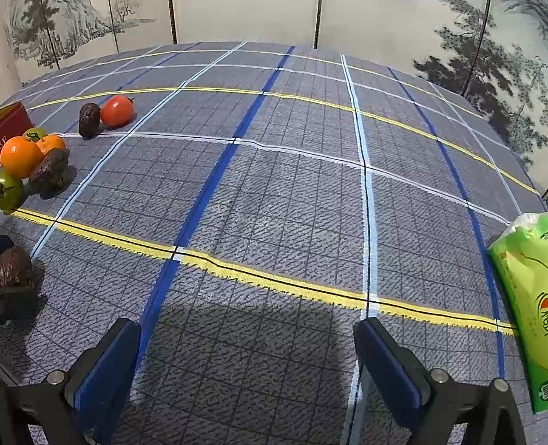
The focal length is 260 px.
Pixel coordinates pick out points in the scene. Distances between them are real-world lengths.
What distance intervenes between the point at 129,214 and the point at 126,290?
0.053 m

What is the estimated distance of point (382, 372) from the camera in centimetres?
7.8

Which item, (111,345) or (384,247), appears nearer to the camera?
(111,345)

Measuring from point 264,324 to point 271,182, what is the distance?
9.3cm

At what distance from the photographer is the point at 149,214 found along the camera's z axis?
0.146 meters

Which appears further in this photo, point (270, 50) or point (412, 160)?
point (270, 50)

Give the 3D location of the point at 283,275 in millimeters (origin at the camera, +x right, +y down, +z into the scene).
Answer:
(5, 26, 129)

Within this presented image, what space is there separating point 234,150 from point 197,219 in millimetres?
71

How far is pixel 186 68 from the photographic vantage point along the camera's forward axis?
336mm

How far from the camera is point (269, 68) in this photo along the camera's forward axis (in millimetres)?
339

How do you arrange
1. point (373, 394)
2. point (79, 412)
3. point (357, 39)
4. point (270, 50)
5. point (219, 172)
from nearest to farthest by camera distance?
1. point (79, 412)
2. point (373, 394)
3. point (219, 172)
4. point (270, 50)
5. point (357, 39)

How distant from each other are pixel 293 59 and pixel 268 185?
343 millimetres

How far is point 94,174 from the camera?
0.169m

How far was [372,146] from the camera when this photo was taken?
21.4cm

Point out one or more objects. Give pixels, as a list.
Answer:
- green wipes pack [542, 302]

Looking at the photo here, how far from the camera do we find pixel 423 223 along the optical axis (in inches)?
6.36

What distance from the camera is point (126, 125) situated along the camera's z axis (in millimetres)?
219

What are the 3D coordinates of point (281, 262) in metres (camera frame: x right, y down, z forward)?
(0.004, 0.020, 0.133)
